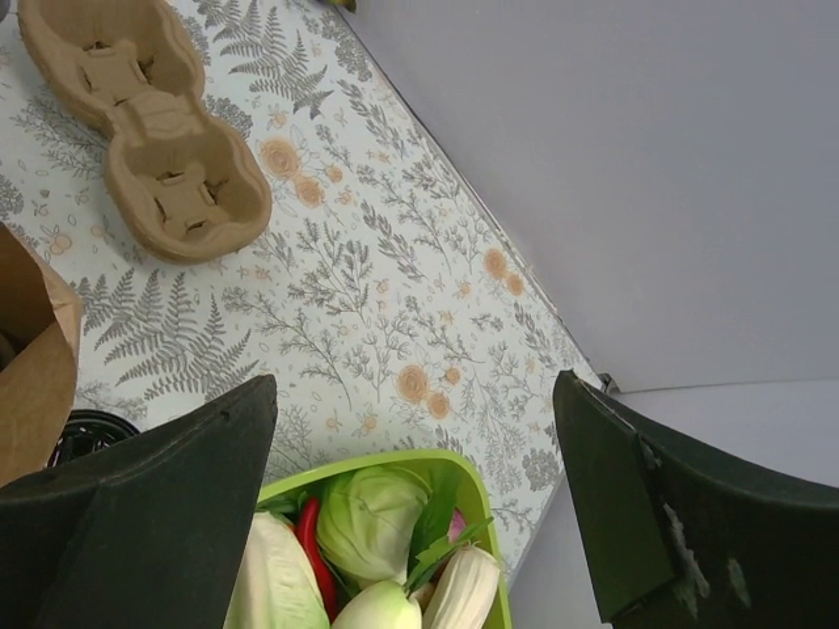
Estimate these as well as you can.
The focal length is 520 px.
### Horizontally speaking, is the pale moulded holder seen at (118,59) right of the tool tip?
no

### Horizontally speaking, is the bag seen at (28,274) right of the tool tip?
no

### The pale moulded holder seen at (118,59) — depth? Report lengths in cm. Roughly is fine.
40

